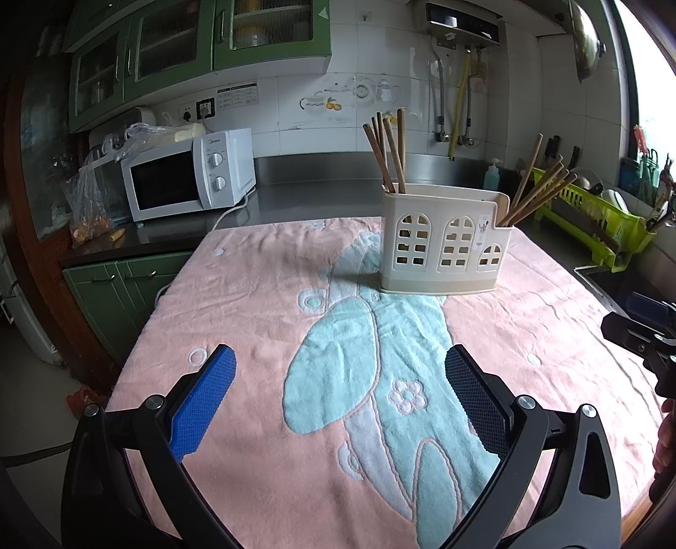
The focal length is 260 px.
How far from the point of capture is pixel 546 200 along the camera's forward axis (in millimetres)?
254

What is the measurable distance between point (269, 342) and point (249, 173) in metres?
0.796

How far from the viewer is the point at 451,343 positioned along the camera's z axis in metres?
0.281

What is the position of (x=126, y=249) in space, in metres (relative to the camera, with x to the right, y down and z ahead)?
(-0.654, -0.071, 0.592)

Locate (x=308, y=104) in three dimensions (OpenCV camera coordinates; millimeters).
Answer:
(-133, -691, 901)

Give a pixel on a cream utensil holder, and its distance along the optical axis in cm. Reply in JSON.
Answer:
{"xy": [443, 249], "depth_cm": 32.2}

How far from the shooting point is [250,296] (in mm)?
361

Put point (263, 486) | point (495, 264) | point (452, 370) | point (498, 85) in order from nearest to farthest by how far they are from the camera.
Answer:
point (452, 370) → point (263, 486) → point (495, 264) → point (498, 85)

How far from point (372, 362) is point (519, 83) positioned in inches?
51.24

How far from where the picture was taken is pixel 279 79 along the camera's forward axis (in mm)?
824

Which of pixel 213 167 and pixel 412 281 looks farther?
pixel 213 167

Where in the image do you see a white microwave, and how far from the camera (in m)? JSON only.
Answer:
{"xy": [190, 175], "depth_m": 0.669}

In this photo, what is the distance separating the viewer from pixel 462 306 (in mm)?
331

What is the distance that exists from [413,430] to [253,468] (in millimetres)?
143

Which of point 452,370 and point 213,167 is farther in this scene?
point 213,167

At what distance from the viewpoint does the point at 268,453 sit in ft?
0.577

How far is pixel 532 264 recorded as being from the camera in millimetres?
424

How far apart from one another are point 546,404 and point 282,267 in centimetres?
42.6

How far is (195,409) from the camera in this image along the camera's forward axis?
0.067 metres
